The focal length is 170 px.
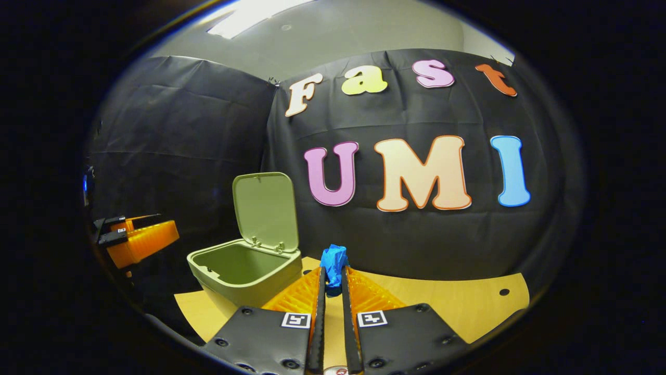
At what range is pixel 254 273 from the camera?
389mm

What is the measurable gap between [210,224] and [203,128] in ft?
1.98

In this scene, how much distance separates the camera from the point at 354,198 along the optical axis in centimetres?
70.7

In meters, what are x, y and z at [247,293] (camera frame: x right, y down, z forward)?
(-0.133, 0.179, 0.184)

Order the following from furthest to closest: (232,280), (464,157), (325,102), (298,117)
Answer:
(298,117) > (325,102) > (464,157) > (232,280)

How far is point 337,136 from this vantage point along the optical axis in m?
0.74

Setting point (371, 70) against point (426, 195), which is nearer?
point (426, 195)

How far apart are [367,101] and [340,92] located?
0.18 metres

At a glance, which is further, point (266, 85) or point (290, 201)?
point (266, 85)

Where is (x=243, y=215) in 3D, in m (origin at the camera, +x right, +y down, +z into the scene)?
(-0.243, 0.074, 0.394)

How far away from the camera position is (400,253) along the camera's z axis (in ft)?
1.96

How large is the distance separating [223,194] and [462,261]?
120.2 centimetres

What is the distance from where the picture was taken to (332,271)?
0.12 m

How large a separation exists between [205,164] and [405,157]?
0.97 meters

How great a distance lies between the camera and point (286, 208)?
1.141 feet

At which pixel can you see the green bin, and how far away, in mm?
[244,268], 371 mm

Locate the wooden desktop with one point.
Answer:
(442,307)

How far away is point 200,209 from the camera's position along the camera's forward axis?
0.67 metres

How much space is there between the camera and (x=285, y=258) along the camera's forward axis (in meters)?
0.34

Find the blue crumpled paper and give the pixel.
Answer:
(333,262)
